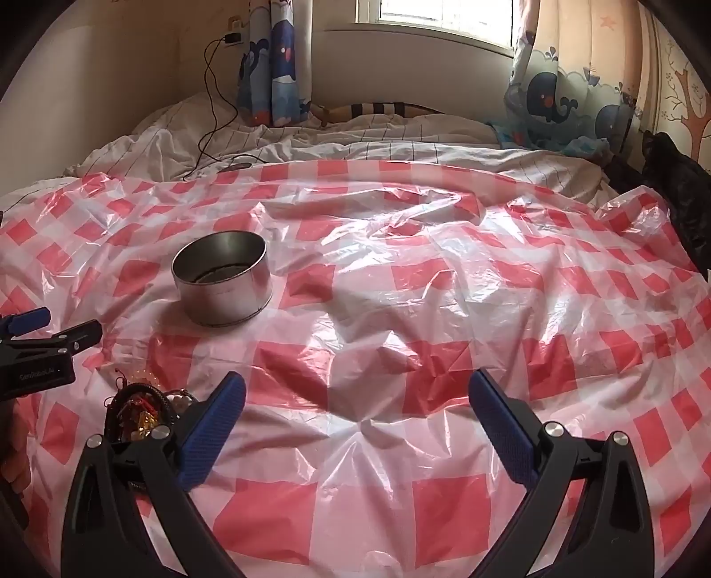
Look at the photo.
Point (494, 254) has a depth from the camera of 29.4 centimetres.
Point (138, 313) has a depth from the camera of 22.2 centimetres.
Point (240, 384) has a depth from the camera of 10.0 centimetres.
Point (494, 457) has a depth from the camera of 14.0 centimetres.
